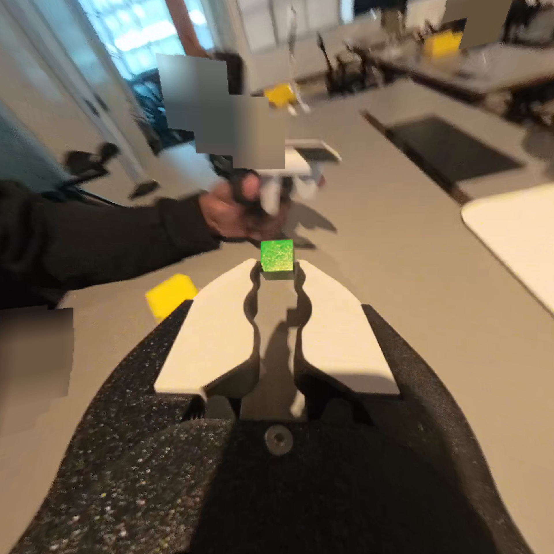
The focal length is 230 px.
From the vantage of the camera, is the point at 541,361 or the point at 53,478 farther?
the point at 53,478

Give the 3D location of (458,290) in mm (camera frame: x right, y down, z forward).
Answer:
(178, 13, 227)

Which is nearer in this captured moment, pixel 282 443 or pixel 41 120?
pixel 282 443

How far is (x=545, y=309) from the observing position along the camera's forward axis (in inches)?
7.81

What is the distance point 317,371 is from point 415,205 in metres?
0.33

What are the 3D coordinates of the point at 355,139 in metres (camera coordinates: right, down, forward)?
(0.165, -0.287, 0.486)

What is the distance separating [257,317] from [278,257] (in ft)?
0.44

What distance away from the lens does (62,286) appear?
356mm

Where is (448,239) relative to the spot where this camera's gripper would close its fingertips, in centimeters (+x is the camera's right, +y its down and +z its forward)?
(20.0, -3.3, 12.6)

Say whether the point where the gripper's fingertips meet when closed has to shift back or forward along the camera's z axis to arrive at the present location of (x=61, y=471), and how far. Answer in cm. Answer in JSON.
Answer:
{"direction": "back", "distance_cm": 9.6}

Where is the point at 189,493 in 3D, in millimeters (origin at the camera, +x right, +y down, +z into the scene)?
(-15, 38, 41)

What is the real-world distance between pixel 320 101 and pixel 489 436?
4.58m

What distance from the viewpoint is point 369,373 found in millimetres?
66

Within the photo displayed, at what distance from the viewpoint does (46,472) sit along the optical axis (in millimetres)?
202

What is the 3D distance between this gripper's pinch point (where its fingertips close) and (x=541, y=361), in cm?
21.7

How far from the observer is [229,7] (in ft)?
15.66

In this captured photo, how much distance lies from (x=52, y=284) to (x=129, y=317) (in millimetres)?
160

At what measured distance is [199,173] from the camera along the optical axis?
55.8cm

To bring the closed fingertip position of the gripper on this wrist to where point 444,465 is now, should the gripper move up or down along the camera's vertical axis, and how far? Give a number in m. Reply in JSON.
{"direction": "down", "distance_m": 0.050}

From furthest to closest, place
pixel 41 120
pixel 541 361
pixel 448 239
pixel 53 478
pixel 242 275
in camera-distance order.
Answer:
pixel 41 120 → pixel 448 239 → pixel 53 478 → pixel 541 361 → pixel 242 275

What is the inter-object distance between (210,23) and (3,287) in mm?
6314

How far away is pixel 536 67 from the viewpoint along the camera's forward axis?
65.35 inches

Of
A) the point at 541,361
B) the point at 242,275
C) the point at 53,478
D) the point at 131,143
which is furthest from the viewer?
the point at 131,143

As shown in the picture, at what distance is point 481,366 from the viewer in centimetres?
18.3

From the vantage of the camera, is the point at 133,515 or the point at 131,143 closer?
the point at 133,515

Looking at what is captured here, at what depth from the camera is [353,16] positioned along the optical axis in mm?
4319

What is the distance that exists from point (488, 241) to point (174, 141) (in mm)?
4528
